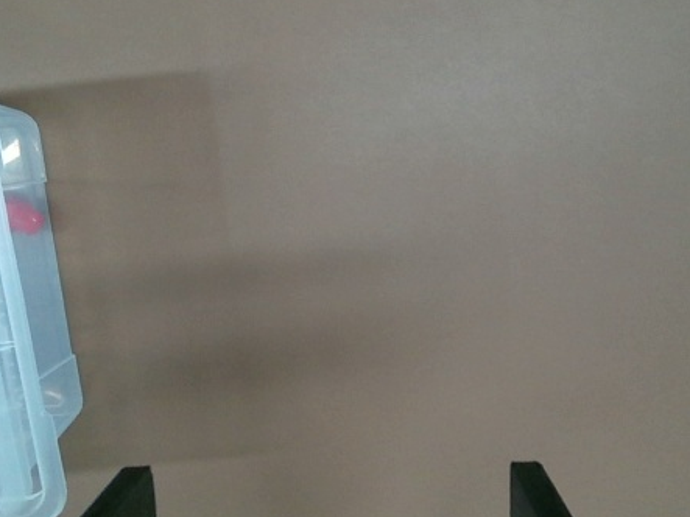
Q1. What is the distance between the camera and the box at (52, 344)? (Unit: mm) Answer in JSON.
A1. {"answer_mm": 641}

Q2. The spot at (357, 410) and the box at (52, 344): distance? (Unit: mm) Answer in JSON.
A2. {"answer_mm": 330}

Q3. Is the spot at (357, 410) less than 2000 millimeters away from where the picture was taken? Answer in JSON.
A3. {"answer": true}

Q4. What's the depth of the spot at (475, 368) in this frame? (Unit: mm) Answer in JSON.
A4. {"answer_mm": 651}

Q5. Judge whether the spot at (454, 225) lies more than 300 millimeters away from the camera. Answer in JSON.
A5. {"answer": true}

